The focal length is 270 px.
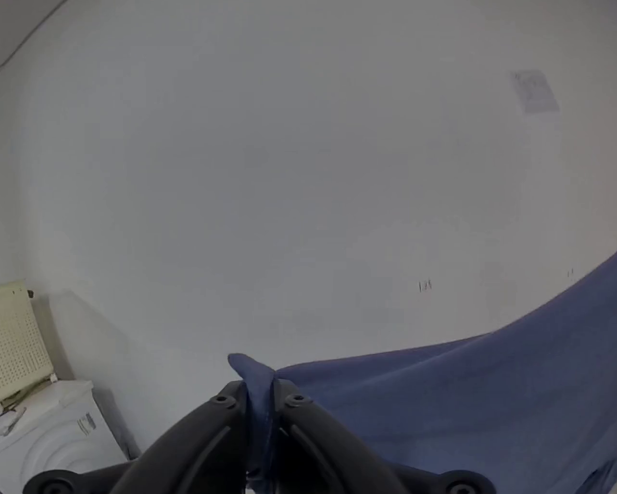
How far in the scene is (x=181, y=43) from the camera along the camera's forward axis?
29.67 inches

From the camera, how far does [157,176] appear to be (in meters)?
0.789

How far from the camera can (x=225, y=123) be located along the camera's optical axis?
0.764 metres

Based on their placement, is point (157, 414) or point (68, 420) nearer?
point (68, 420)

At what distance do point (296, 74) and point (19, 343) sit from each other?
4.745 ft

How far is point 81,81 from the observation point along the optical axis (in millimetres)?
790

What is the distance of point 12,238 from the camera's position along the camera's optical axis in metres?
0.877

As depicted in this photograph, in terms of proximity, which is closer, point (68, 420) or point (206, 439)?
point (206, 439)

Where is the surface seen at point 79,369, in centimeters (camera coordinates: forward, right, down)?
(87.9, -104.7, 57.9)

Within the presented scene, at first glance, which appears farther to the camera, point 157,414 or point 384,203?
point 157,414

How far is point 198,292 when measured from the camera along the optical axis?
800 mm

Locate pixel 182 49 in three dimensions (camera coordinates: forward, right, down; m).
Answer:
(0.755, -0.411, -0.731)

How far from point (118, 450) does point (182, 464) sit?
1.260 meters

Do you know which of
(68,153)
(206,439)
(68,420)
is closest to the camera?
(206,439)

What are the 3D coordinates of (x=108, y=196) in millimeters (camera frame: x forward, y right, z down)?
(809, -720, -200)

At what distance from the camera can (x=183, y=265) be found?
0.800 m

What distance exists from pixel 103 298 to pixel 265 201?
74.1 cm

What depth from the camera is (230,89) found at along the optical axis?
0.756 m

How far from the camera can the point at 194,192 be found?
78.3cm

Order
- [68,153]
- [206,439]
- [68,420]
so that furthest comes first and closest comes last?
1. [68,153]
2. [68,420]
3. [206,439]

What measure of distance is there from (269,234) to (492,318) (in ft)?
2.443

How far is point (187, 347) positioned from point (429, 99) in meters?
1.108

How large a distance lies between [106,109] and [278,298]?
0.988m
